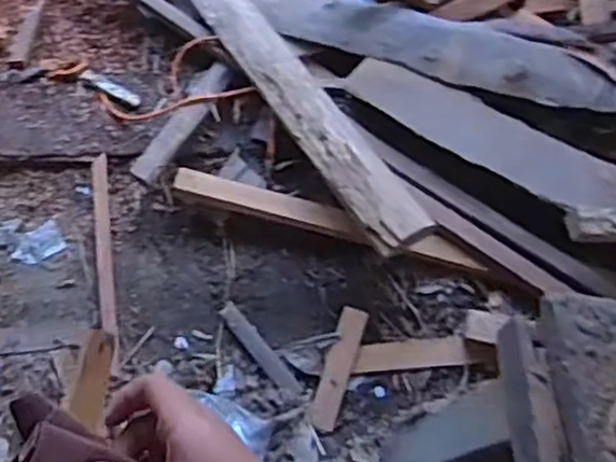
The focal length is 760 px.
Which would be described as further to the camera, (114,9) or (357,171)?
(114,9)

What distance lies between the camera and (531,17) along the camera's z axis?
178.9 cm

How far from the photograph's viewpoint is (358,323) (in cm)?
151.9

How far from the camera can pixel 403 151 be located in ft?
5.350

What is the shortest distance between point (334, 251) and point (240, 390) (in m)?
0.325

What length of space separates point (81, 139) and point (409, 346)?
0.796 meters

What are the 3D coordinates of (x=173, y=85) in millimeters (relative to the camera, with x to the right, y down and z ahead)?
(-297, -322, 1620)

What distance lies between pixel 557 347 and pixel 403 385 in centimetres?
60.6

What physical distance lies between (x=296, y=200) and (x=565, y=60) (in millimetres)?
661

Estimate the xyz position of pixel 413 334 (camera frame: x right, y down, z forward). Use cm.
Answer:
(19.8, 19.2, 153.2)

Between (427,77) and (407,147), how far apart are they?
0.162 meters

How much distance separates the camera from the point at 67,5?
1694 mm

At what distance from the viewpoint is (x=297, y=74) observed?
1589 mm

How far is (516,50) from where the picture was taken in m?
1.665

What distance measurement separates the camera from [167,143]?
1528mm

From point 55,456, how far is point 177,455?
0.211 feet

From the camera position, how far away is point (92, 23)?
5.527 ft

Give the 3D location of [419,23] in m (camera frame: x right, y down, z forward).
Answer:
(0.248, -0.470, 1.673)

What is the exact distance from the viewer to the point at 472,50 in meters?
1.658
